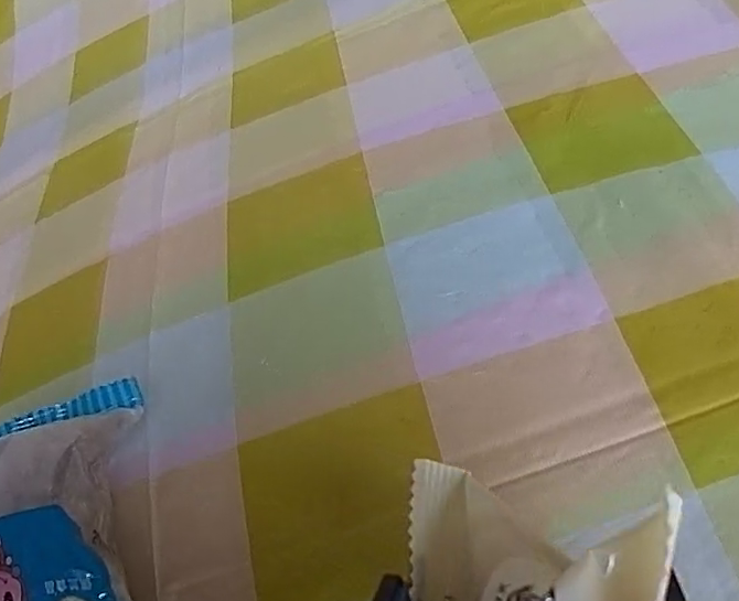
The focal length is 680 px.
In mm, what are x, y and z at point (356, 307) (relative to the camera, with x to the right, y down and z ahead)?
(-4, 2, 211)

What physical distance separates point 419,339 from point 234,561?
0.081 metres

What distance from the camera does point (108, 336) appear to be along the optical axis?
0.242m

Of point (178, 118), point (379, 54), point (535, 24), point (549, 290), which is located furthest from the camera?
point (178, 118)

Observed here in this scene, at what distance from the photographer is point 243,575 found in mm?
166

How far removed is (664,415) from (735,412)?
19 millimetres

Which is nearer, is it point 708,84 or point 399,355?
point 399,355

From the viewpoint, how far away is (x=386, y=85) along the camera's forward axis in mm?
288

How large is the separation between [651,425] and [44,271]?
0.260m

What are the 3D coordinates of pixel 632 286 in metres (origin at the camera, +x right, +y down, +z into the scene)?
(0.075, -0.005, 0.186)

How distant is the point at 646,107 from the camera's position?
0.233 meters

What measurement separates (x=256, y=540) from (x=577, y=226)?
13.4 centimetres

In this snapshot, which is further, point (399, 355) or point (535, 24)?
point (535, 24)

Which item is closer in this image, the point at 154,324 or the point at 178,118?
the point at 154,324

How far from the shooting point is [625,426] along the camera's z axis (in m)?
0.159

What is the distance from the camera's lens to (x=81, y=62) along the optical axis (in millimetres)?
407

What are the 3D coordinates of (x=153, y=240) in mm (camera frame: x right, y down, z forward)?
(-89, -26, 269)

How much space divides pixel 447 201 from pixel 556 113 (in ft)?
0.193

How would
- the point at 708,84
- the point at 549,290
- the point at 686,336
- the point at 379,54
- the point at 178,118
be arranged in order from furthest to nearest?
1. the point at 178,118
2. the point at 379,54
3. the point at 708,84
4. the point at 549,290
5. the point at 686,336

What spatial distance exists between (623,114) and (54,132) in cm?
31.9

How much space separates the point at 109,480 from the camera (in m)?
0.200

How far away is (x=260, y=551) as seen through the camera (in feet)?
0.554

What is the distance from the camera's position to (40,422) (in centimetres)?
18.1
